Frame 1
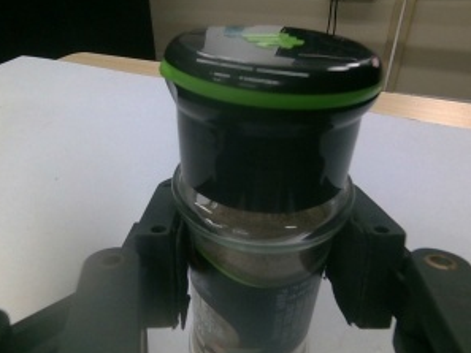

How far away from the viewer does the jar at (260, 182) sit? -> The jar at (260, 182) sits 5.7 cm from the camera.
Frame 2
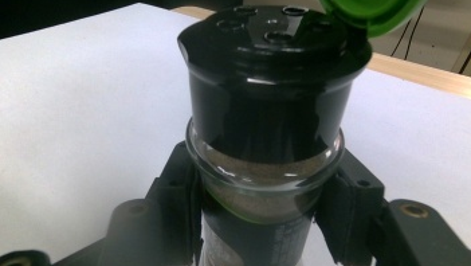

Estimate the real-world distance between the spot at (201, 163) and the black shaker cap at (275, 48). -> The real-world distance between the spot at (201, 163) and the black shaker cap at (275, 48) is approximately 3.0 cm.
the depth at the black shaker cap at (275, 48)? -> The range from the camera to the black shaker cap at (275, 48) is 4.8 cm.
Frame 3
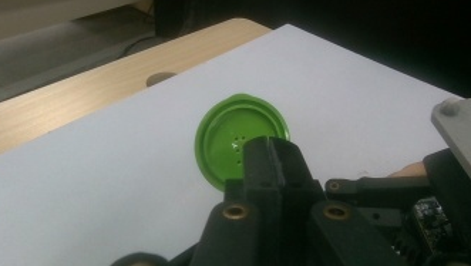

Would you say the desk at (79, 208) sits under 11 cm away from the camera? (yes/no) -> No
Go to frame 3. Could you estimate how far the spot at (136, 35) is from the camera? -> The image puts the spot at (136, 35) at a depth of 183.5 cm.
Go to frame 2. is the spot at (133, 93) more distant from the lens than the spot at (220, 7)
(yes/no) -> No
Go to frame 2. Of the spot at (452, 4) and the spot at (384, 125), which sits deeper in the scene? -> Seen from the camera, of the spot at (452, 4) and the spot at (384, 125) the further one is the spot at (452, 4).
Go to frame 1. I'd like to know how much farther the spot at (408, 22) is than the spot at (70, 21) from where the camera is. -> The spot at (408, 22) is farther from the camera than the spot at (70, 21) by 29.4 cm.
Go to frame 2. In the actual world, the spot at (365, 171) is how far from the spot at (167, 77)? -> The direct distance between the spot at (365, 171) and the spot at (167, 77) works out to 22.6 cm.
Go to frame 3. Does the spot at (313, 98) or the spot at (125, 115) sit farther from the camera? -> Measured from the camera, the farther of the spot at (313, 98) and the spot at (125, 115) is the spot at (313, 98).
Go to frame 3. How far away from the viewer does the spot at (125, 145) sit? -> Along the camera's viewing axis, the spot at (125, 145) is 28.5 cm out.
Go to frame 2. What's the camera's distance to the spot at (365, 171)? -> From the lens, the spot at (365, 171) is about 7.6 cm away.
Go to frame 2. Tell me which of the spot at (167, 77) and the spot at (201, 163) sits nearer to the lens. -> Comparing how far the spot at (167, 77) and the spot at (201, 163) are from the camera, the nearer is the spot at (201, 163).
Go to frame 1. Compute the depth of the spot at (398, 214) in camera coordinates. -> The spot at (398, 214) appears at a camera distance of 21.3 cm.
